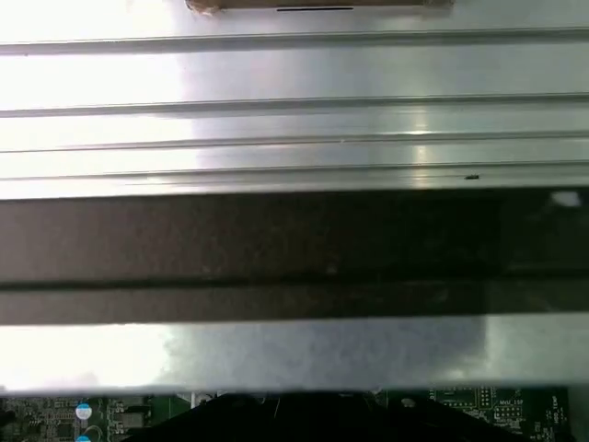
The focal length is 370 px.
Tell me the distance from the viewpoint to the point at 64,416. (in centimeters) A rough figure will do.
18 centimeters.

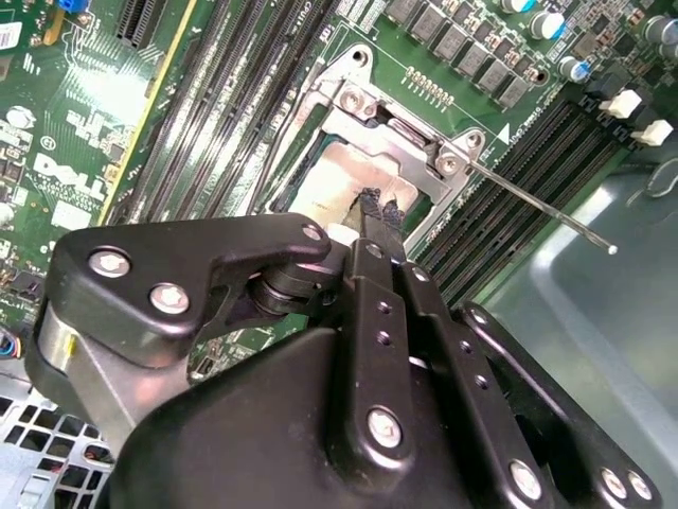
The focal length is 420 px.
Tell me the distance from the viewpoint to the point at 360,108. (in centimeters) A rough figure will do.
15 centimeters.

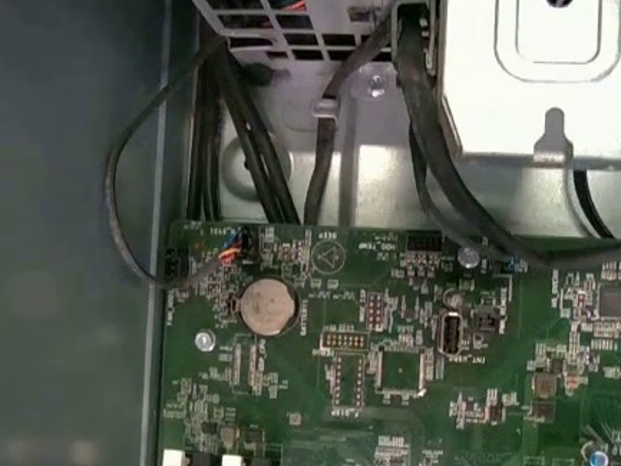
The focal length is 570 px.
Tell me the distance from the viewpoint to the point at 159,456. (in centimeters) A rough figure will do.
21 centimeters.

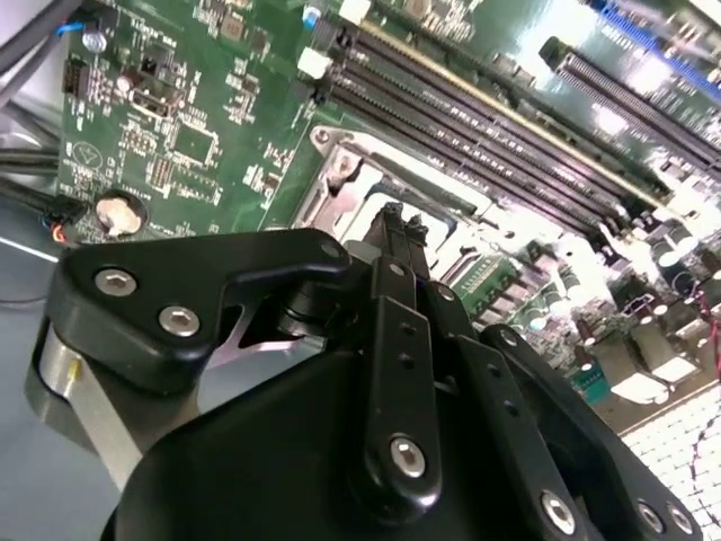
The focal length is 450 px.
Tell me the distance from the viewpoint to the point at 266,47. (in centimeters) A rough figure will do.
16 centimeters.

